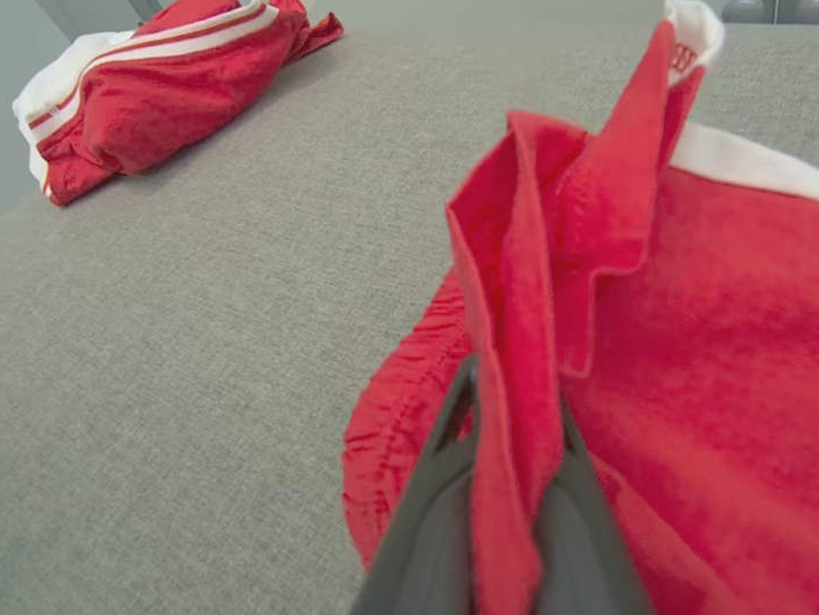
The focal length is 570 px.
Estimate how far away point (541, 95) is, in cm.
27.5
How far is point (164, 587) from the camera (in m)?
0.18
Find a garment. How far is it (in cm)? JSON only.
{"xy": [147, 86], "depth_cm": 31.5}
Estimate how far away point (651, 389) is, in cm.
14.5
